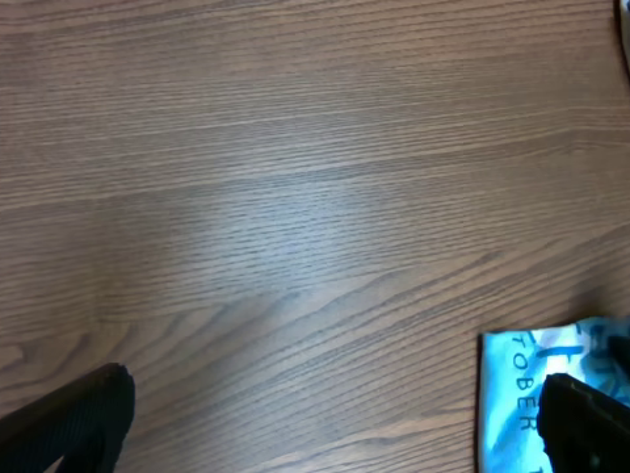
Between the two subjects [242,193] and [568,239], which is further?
[568,239]

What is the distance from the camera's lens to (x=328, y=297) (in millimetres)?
336

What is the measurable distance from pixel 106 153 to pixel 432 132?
260 millimetres

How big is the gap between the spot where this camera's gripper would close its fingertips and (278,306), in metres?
0.235

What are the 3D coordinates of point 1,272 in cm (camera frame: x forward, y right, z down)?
(28.9, -20.5, 2.4)

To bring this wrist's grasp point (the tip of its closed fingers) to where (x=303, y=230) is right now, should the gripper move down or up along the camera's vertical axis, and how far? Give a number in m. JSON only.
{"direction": "up", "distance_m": 0.039}

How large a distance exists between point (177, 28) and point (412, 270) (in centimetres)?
26.4

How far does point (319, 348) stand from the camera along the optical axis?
33.1cm

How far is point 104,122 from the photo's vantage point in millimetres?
310

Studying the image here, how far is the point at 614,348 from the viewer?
36.3 centimetres

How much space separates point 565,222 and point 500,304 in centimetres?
10.7

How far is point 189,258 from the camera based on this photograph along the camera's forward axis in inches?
12.42

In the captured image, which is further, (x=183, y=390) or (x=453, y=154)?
(x=453, y=154)

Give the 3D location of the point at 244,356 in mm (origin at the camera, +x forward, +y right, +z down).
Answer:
(318, -52, 89)

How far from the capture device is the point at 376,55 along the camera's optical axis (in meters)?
0.363

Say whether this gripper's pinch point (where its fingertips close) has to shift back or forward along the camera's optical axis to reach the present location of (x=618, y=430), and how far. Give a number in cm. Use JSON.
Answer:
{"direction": "back", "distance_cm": 2.8}

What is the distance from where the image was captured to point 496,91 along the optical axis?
38.9cm

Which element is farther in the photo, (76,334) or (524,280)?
(524,280)

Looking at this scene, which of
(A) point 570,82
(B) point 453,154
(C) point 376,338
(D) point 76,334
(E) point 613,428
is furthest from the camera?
(A) point 570,82

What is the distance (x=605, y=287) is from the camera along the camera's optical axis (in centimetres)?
39.9

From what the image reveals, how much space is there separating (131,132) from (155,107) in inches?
1.00

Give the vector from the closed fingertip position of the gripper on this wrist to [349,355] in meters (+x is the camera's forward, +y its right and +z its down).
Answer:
(0.241, 0.023, 0.060)

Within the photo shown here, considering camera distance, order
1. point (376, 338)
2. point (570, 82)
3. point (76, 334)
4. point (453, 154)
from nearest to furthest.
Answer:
point (76, 334)
point (376, 338)
point (453, 154)
point (570, 82)

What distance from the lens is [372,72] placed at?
1.184ft

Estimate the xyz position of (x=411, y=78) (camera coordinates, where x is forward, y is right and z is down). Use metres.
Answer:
(0.369, 0.085, -0.139)

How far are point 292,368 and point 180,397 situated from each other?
81 mm

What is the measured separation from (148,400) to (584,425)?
290 millimetres
